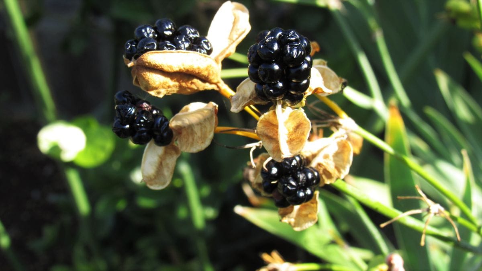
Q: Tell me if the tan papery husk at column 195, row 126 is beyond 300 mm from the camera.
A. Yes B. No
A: B.
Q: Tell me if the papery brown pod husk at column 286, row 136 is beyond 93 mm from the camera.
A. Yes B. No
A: A.
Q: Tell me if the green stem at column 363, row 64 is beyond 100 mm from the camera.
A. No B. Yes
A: B.
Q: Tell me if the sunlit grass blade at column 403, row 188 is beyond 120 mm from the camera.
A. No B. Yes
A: B.
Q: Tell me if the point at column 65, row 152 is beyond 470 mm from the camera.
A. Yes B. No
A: B.
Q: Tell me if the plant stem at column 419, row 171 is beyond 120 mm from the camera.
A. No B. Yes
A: B.
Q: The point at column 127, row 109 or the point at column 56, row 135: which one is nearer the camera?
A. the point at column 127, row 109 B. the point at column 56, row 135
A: A.
